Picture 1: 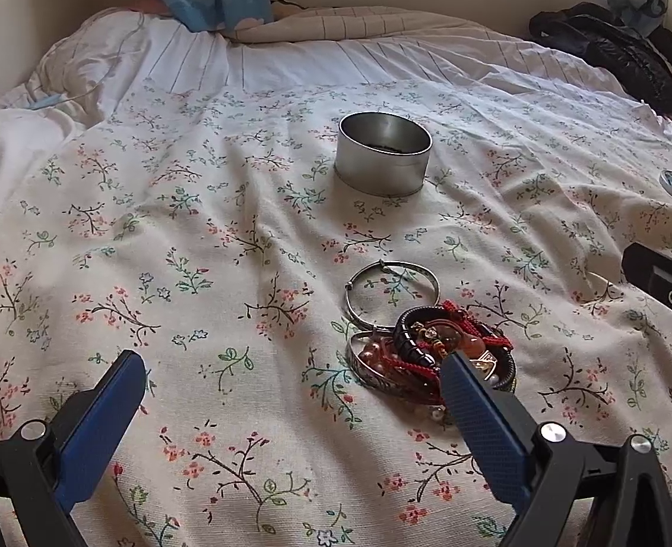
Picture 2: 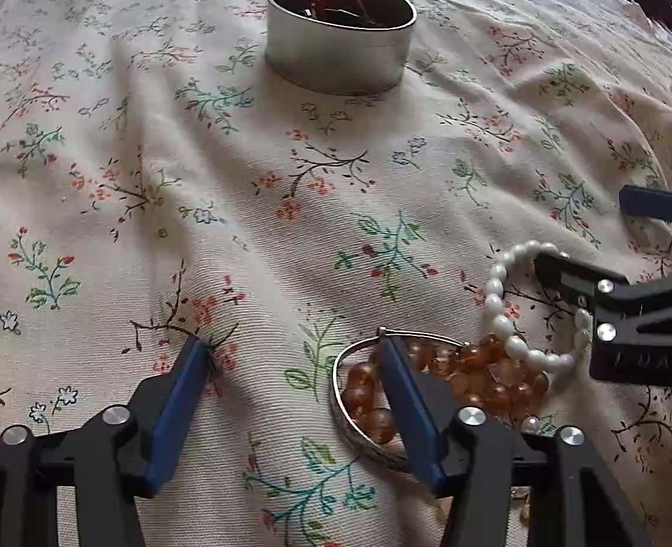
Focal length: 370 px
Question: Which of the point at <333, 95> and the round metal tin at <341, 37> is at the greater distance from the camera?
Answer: The point at <333, 95>

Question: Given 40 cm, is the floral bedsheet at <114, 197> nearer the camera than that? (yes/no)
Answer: Yes

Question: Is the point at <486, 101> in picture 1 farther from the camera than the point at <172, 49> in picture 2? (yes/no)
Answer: Yes

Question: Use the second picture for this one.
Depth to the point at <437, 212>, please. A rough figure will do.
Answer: 17 cm

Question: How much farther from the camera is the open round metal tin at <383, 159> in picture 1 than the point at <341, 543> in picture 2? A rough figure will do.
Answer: 25 cm

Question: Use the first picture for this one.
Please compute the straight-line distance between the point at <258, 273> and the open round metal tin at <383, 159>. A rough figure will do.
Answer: 16 cm

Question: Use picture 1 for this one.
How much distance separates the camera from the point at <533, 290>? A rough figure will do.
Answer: 28 cm

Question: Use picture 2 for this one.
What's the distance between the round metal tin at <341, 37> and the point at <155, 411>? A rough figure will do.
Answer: 20 cm

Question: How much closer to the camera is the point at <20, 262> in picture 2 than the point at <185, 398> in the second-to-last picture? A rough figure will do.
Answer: 6 cm

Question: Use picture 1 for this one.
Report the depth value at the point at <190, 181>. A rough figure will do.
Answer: 34 cm

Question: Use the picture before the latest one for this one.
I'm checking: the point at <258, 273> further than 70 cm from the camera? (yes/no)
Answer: No

